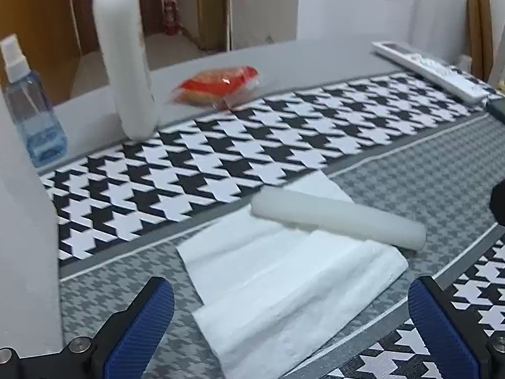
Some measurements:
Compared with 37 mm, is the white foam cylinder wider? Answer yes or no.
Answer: no
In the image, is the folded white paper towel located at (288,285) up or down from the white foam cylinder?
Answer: down
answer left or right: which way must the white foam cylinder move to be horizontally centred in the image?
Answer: left
